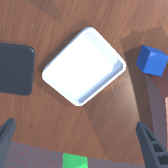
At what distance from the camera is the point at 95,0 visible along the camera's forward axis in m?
0.206

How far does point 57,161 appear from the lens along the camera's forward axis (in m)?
1.336

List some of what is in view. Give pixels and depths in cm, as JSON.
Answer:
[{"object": "tray", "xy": [84, 66], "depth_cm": 24.6}, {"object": "block", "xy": [152, 60], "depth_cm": 21.6}]

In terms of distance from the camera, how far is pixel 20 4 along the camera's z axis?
0.661 feet

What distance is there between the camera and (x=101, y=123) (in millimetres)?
300

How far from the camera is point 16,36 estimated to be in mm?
221

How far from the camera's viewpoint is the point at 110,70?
0.250 m

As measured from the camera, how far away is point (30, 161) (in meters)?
1.328

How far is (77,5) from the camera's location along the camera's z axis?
0.208 metres
